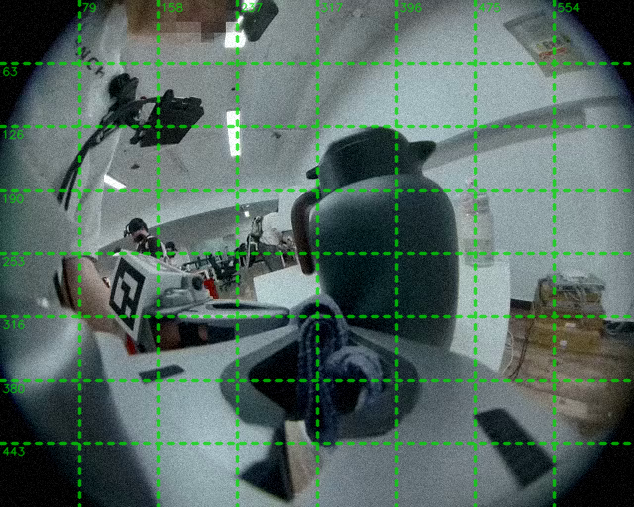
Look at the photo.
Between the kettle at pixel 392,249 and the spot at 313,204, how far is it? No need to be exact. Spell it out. Thirteen centimetres
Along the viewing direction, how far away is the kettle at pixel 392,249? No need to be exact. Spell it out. Nine centimetres
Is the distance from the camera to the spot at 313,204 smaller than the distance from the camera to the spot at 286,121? Yes
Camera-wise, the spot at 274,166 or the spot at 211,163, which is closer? The spot at 211,163
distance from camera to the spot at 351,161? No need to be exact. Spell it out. Ten centimetres
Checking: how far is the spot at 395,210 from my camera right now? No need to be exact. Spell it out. Eight centimetres
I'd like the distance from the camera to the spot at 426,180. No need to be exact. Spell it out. Nine centimetres
